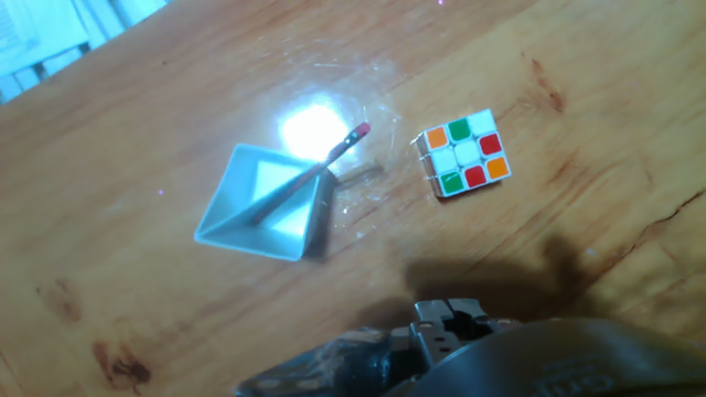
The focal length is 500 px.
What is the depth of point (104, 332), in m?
0.45
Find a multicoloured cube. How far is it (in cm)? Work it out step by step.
Location: (464, 159)
Edges: (452, 122), (474, 187)
Span in pixels = √((474 − 452)² + (187 − 122)²) = 69 px
True span ≈ 5.4 cm
Depth = focal length × true span ÷ span in pixels = 500 × 5.4 ÷ 69 = 39.1 cm
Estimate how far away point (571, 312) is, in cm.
44.7
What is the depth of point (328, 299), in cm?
44.5
